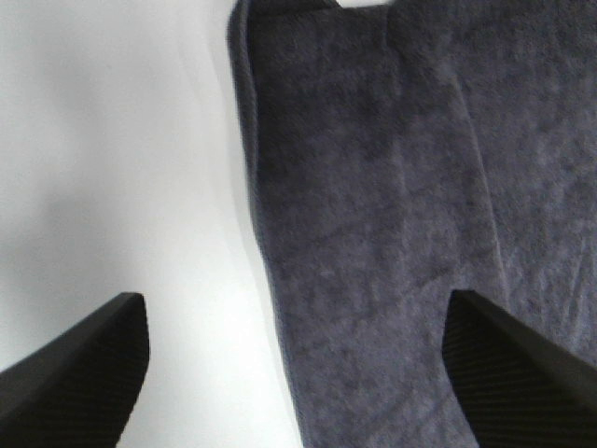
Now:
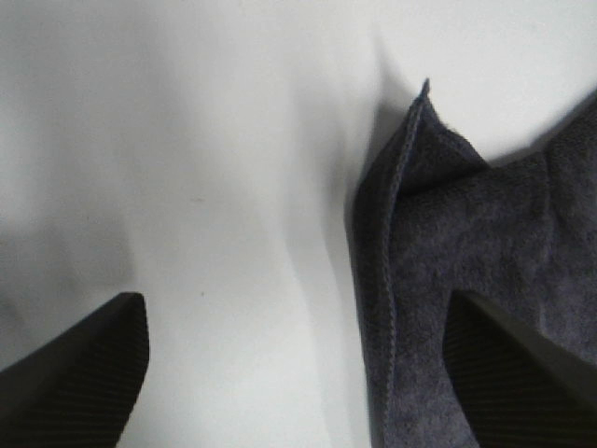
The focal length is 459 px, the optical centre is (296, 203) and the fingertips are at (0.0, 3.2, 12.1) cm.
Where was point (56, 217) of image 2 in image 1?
out of view
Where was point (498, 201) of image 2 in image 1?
[343, 28]
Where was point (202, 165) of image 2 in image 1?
out of view
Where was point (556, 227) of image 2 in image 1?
[401, 64]
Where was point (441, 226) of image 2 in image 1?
[298, 43]
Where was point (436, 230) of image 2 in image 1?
[294, 46]
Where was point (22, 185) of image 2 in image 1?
out of view
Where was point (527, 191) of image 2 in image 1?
[366, 23]
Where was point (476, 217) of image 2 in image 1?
[327, 41]
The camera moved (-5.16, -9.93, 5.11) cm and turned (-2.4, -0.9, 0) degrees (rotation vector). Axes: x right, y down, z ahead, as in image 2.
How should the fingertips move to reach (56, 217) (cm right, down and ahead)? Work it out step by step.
Match in image 1: out of view, so can't triangulate
Estimated depth ≈ 13.6 cm
Right of the camera = (x − centre x) × depth ÷ focal length = (56 − 296) × 13.6 ÷ 459 = -7.1 cm
Down from the camera = (y − centre y) × depth ÷ focal length = (217 − 203) × 13.6 ÷ 459 = 0.4 cm
Offset = (right, down, depth) − fingertips = (-7.1, 0.4, 13.6) − (0.0, 3.2, 12.1) = (-7.1, -2.8, 1.5) cm
Between the fingers? no
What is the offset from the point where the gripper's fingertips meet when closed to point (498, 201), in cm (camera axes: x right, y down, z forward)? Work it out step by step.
Match in image 1: (343, 28)
Lens distortion: small
Without the rotation = (343, 28) rotated by (2.4, 0.9, 0) degrees = (351, 5)
Parallax in y = 5 − 201 = -196 px
Pixels from centre = 5 − 203 = -198 px
Depth = (focal length × move down − pixels from centre × move ahead) ÷ parallax = (459 × (-9.93) − (-198) × 5.11) ÷ (-196) = (-4557.87 − (-1011.78)) ÷ (-196) = -3546.09 ÷ (-196) = 18.1 cm
Right of the camera = (x − centre x) × depth ÷ focal length = (498 − 296) × 18.1 ÷ 459 = 8.0 cm
Down from the camera = (y − centre y) × depth ÷ focal length = (201 − 203) × 18.1 ÷ 459 = -0.1 cm
Offset = (right, down, depth) − fingertips = (8.0, -0.1, 18.1) − (0.0, 3.2, 12.1) = (8.0, -3.3, 6.0) cm
Between the fingers? no
